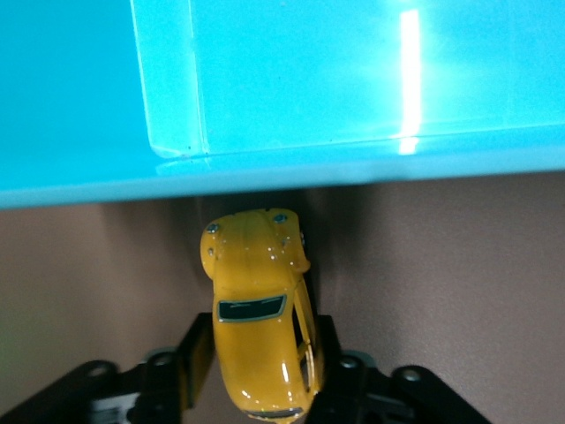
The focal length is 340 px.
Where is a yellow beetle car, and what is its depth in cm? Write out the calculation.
Location: (256, 262)
Opposite edges: (214, 326), (311, 310)
Apparent size = sqrt((311 - 214)^2 + (326 - 310)^2) = 98 px
Actual size ≈ 4.3 cm
Distance = focal length * actual size / apparent size = 340 * 4.3 / 98 = 14.9 cm
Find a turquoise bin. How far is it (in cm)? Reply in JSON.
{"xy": [138, 99], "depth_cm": 15.9}
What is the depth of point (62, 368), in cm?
20.4
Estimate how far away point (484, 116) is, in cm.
14.5
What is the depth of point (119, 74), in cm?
14.8
